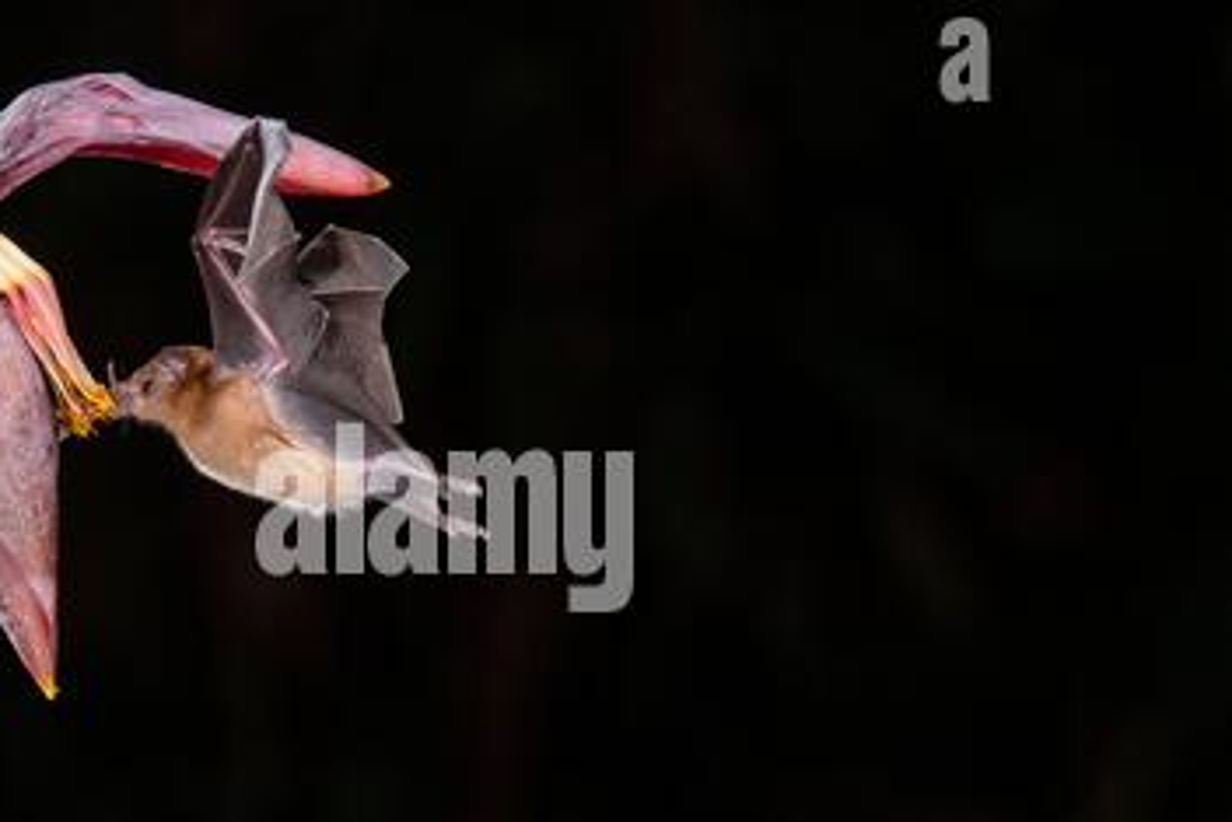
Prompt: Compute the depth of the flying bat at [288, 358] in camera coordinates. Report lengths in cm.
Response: 102

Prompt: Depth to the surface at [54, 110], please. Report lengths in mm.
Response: 1035

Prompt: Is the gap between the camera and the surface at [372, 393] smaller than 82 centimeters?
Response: nope

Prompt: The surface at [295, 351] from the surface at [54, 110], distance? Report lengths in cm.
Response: 8

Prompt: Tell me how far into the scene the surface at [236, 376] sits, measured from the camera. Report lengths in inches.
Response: 40

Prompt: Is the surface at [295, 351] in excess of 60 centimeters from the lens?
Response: yep

